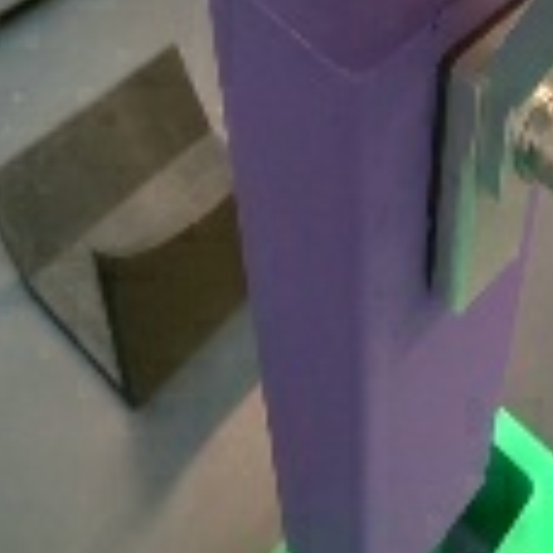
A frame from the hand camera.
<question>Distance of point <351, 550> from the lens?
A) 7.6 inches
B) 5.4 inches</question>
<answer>A) 7.6 inches</answer>
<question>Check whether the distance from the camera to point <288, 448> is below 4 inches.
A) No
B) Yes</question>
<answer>A) No</answer>
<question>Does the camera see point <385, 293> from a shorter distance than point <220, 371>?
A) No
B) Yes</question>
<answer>B) Yes</answer>
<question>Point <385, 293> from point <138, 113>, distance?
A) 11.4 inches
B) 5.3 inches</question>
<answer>A) 11.4 inches</answer>
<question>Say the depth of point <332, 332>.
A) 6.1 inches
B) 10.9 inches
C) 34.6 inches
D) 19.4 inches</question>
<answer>A) 6.1 inches</answer>
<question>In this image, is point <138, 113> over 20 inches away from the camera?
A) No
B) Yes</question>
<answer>A) No</answer>
